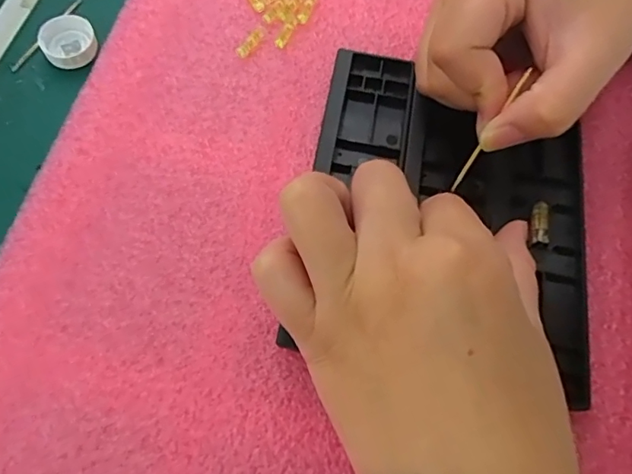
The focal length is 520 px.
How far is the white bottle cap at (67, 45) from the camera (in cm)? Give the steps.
Edges: (36, 42), (98, 42)
True size ≈ 3.6 cm
Size in the image = 98 - 36 = 62 px
Distance = focal length * true size / size in the image = 520 * 3.6 / 62 = 30.2 cm
